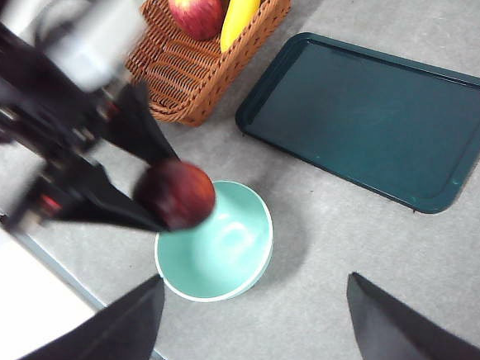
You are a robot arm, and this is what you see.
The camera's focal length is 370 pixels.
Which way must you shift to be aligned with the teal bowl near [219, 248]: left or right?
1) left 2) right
1) left
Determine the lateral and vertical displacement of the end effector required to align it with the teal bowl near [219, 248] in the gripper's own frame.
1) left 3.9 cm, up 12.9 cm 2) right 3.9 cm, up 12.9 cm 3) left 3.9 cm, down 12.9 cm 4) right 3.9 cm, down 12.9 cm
3) left 3.9 cm, down 12.9 cm
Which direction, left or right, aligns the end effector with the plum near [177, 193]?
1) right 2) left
2) left
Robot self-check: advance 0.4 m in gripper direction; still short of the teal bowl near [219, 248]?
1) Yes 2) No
2) No
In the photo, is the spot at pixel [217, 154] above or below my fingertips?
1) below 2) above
2) above
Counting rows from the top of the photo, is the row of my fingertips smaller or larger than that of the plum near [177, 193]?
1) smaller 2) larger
2) larger
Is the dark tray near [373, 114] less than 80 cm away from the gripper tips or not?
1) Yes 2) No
1) Yes
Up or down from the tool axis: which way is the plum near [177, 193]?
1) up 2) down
2) down
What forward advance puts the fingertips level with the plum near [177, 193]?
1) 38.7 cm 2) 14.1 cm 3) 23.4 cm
2) 14.1 cm
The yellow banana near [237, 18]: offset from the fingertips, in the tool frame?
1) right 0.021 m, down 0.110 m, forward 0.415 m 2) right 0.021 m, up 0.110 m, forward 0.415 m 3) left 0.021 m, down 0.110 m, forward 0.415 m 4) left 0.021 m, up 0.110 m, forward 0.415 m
4) left 0.021 m, up 0.110 m, forward 0.415 m
